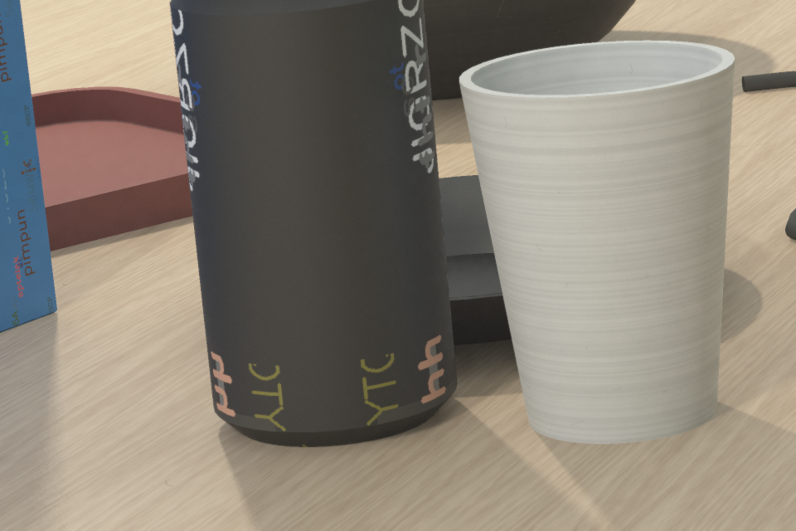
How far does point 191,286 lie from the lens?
101.2 cm

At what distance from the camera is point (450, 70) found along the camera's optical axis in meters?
1.234

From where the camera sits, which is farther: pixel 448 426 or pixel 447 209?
pixel 447 209

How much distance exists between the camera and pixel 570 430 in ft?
2.691

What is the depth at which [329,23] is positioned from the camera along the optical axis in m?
0.804

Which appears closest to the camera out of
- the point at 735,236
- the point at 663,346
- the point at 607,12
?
the point at 663,346

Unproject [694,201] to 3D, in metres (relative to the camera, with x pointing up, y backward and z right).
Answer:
(0.016, -0.802, 0.074)

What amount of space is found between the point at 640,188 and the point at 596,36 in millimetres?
475

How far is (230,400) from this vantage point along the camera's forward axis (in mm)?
841

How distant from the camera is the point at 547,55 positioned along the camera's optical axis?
847 mm

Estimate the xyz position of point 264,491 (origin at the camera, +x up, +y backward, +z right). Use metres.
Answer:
(-0.057, -0.805, -0.033)

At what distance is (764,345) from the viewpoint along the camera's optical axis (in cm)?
89.1

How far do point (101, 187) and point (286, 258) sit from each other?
0.342 meters

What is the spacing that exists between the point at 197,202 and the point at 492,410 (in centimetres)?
9.7

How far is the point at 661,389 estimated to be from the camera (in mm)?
813

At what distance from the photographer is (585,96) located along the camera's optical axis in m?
0.784

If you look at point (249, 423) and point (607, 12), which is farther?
point (607, 12)

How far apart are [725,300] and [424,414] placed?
13.6 cm

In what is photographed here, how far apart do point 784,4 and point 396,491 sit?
0.650m

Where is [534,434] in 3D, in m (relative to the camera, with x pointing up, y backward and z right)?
(-0.044, -0.831, 0.035)

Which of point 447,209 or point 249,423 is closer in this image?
point 249,423

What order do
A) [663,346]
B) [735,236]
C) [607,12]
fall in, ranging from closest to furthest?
[663,346]
[735,236]
[607,12]
